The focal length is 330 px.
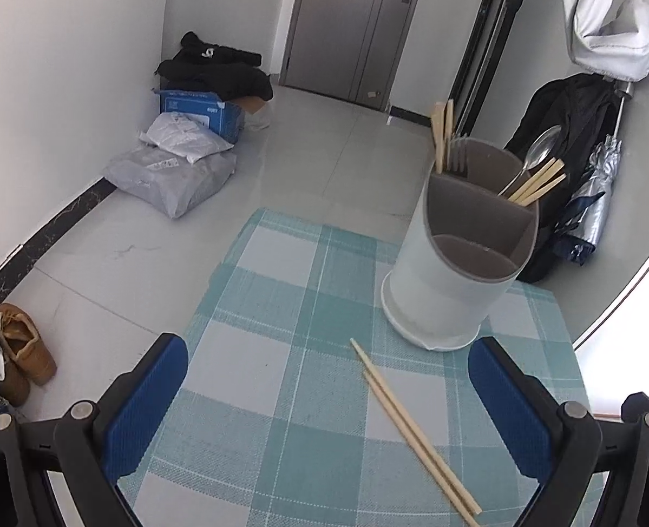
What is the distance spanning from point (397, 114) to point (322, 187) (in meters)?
1.42

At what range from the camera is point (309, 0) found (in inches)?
74.15

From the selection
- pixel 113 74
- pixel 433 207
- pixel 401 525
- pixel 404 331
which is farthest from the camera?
pixel 113 74

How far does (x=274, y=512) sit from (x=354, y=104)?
2.62m

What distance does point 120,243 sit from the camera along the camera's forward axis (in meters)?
0.87

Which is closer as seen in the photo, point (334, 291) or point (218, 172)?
point (334, 291)

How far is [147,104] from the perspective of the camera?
1.04 metres

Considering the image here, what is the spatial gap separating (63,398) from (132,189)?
0.72m

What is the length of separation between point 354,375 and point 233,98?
1.20 meters

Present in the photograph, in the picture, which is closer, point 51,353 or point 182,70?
point 51,353

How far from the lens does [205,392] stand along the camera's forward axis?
0.767ft

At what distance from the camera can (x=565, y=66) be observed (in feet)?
1.90

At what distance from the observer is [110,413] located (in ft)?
0.21

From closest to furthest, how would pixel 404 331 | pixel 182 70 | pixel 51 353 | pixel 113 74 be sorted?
pixel 404 331 → pixel 51 353 → pixel 113 74 → pixel 182 70

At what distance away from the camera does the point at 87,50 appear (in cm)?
63.4

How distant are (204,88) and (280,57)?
151.1cm

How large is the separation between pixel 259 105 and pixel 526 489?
1.48 m

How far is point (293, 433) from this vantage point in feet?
0.75

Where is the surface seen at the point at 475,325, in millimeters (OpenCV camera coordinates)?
(145, 61, 295)

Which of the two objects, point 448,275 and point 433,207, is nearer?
point 448,275

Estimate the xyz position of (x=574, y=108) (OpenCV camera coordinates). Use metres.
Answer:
(0.408, -0.246, 0.385)

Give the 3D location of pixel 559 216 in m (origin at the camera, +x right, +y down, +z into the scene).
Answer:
(0.402, -0.076, 0.463)

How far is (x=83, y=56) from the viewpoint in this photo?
0.63m
